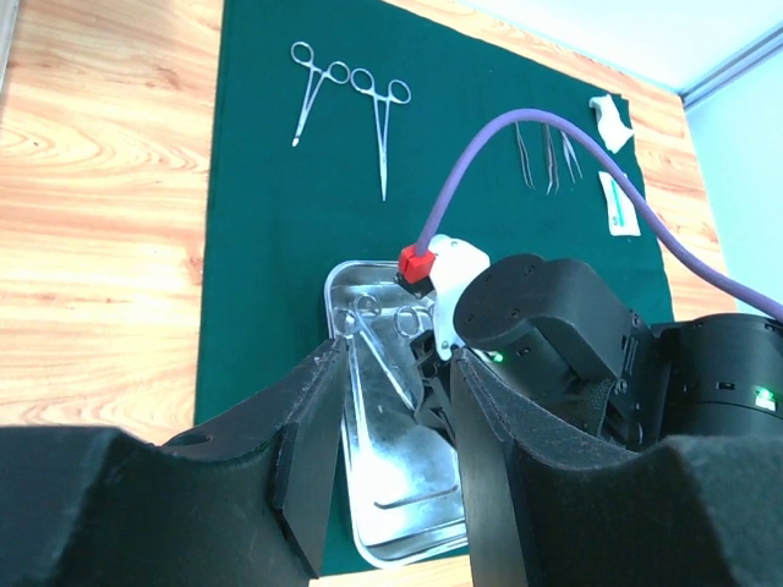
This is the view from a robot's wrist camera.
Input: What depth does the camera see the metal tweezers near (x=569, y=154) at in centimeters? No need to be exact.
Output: 65 cm
